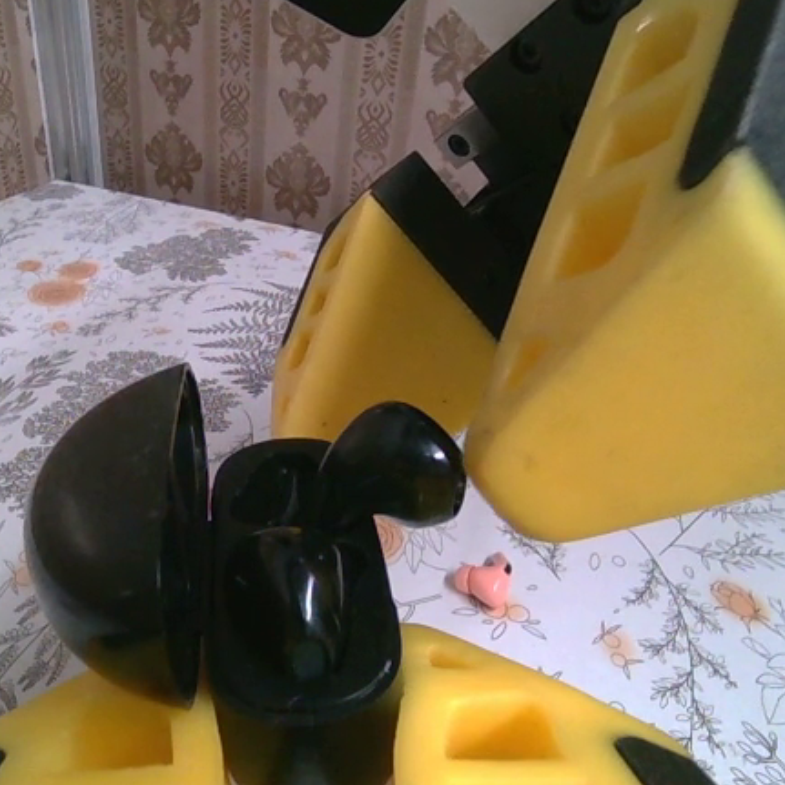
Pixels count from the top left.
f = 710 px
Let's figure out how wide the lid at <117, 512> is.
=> 0.8 inches
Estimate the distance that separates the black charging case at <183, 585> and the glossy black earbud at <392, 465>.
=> 1.0 inches
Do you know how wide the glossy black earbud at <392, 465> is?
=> 0.6 inches
